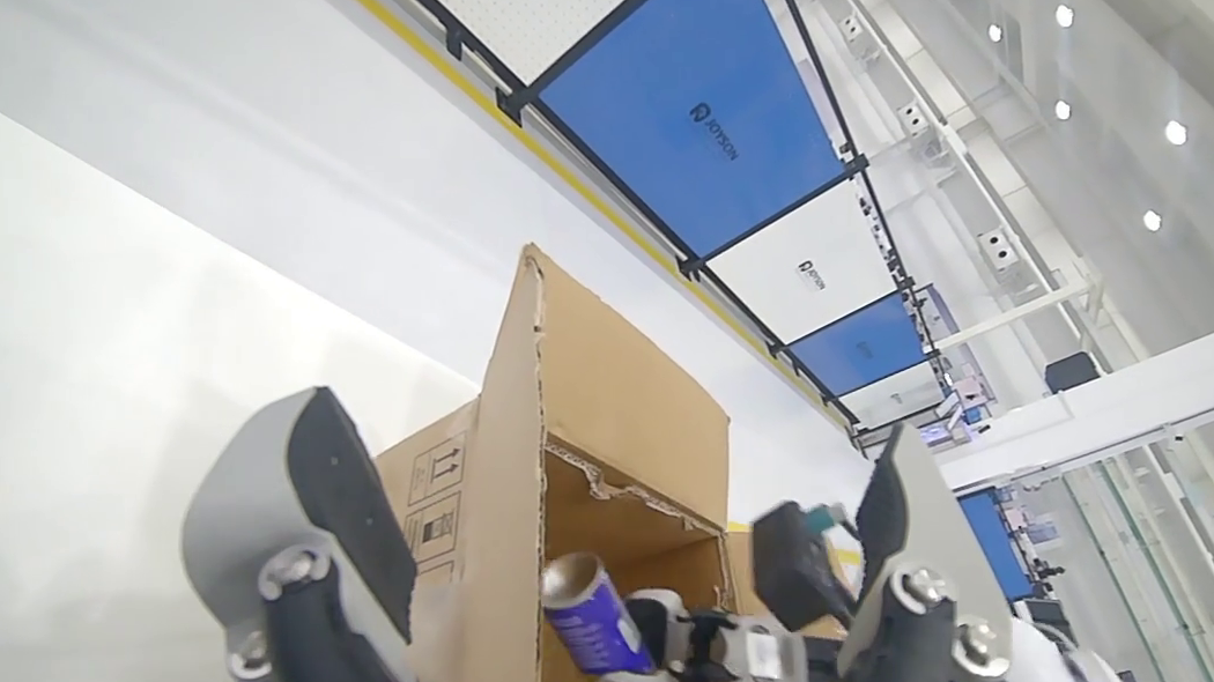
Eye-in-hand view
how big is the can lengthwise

8.0 cm.

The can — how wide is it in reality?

4.3 cm.

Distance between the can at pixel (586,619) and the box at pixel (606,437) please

13.5 cm.

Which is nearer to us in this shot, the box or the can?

The can.

